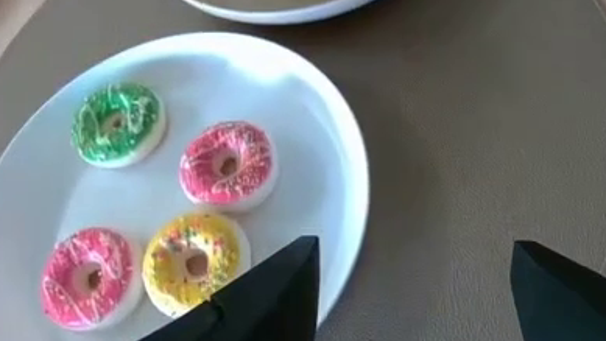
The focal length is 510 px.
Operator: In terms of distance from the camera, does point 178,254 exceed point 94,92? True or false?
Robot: false
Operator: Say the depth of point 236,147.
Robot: 262 mm
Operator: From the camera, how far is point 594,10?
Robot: 270 mm
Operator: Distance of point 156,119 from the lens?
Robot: 289 mm
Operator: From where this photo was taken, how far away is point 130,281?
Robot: 249 mm
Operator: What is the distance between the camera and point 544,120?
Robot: 249 mm
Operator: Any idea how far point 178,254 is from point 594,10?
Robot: 263 mm
